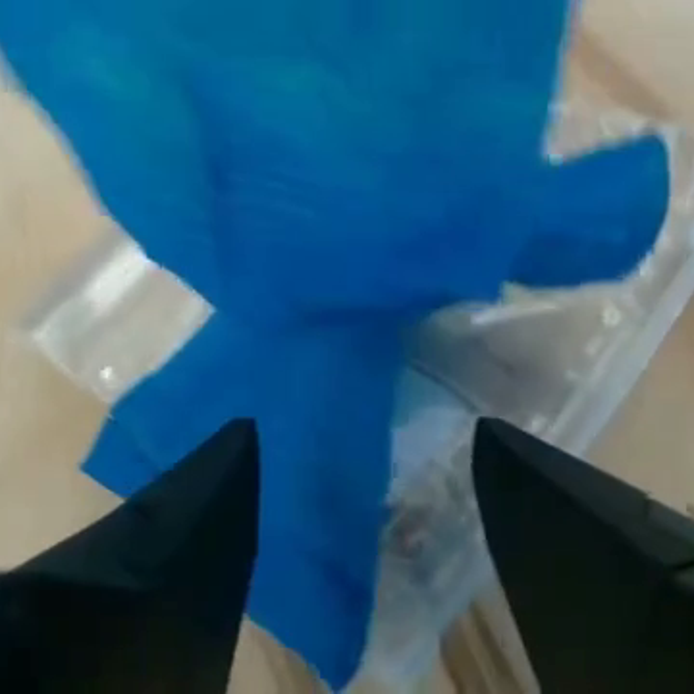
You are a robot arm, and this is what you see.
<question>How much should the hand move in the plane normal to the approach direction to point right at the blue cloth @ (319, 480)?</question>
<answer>0.4 in to the left, 1.1 in down.</answer>
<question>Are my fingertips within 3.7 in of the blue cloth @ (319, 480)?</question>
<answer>Yes.</answer>
